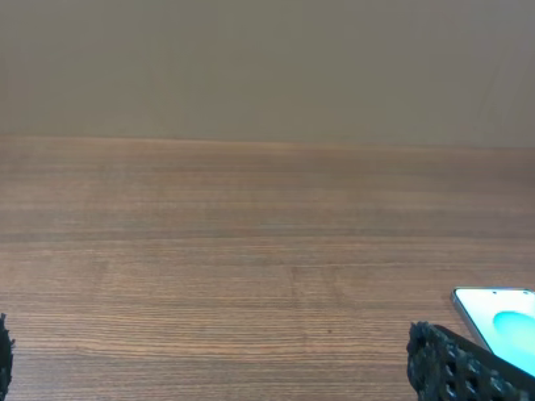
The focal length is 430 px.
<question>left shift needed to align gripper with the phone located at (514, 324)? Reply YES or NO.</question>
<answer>NO.</answer>
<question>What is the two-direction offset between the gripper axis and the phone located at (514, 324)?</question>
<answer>Right: 227mm, down: 159mm.</answer>
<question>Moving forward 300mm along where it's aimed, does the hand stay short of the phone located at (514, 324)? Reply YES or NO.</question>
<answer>NO.</answer>
